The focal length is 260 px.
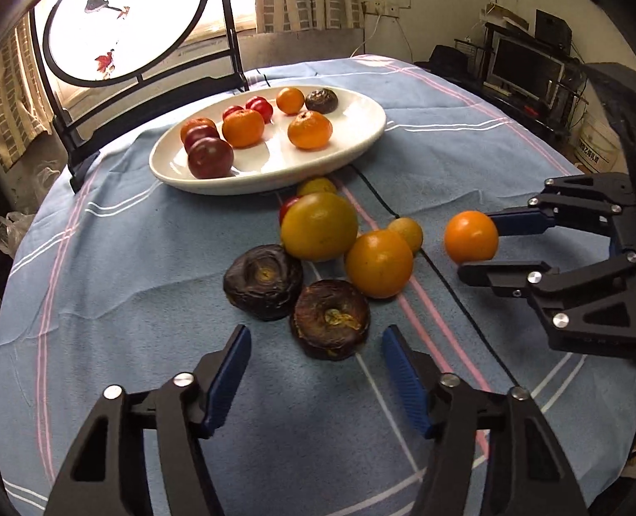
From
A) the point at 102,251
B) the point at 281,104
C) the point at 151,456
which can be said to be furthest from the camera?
the point at 281,104

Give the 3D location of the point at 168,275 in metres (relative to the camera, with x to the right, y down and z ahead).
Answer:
(-0.106, 0.012, 0.159)

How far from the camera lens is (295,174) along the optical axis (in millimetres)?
172

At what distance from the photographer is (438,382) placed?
0.070 m

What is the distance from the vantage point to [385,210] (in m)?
0.191

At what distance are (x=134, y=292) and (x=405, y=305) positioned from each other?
18.5 centimetres

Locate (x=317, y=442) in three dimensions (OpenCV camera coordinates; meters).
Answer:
(0.000, 0.087, 0.098)

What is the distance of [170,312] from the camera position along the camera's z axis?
14.2cm

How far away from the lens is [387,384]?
11.4 cm

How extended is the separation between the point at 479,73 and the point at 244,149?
1573 millimetres

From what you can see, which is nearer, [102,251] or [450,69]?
[102,251]

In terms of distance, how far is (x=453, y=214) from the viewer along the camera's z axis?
18.3 cm

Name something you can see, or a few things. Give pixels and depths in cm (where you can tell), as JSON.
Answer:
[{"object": "dark wrinkled fruit", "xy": [329, 319], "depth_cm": 12.1}, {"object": "white oval plate", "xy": [361, 137]}]

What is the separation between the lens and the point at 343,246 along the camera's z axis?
0.437 ft

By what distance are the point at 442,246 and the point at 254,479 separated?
7.25 inches

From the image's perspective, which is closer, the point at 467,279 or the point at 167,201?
the point at 467,279

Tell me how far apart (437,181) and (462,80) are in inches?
44.59

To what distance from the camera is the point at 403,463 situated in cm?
8.7
